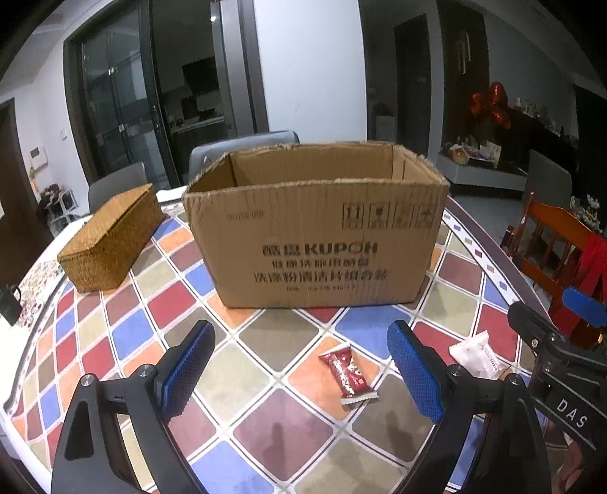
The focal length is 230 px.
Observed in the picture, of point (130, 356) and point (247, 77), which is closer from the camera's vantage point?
point (130, 356)

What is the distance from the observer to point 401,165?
0.843 feet

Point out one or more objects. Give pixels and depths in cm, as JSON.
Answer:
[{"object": "checked worktop", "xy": [280, 425], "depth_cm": 16.6}, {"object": "open cardboard box", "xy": [314, 243], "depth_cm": 19.9}, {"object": "lidded wicker basket", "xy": [110, 247], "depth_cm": 30.4}, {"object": "red snack packet", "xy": [348, 376], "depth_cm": 18.2}]

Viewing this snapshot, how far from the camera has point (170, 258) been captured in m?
0.37

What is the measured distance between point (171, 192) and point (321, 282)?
64.6 cm

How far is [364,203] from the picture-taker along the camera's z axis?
0.17m

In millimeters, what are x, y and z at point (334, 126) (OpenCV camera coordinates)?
(203, -786, 1225)

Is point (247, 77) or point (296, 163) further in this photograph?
point (247, 77)

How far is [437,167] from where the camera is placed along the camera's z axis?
2062 mm

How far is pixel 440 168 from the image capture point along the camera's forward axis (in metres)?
2.00

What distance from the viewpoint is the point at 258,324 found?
25.5 centimetres

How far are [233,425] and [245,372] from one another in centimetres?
5.8

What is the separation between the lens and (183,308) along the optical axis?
27.9 cm

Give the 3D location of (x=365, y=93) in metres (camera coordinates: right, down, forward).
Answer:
(0.379, -0.969, 1.084)

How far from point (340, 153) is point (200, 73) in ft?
12.09

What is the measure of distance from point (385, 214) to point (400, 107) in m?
3.52

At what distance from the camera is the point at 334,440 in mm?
152

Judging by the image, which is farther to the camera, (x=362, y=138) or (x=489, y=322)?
(x=362, y=138)
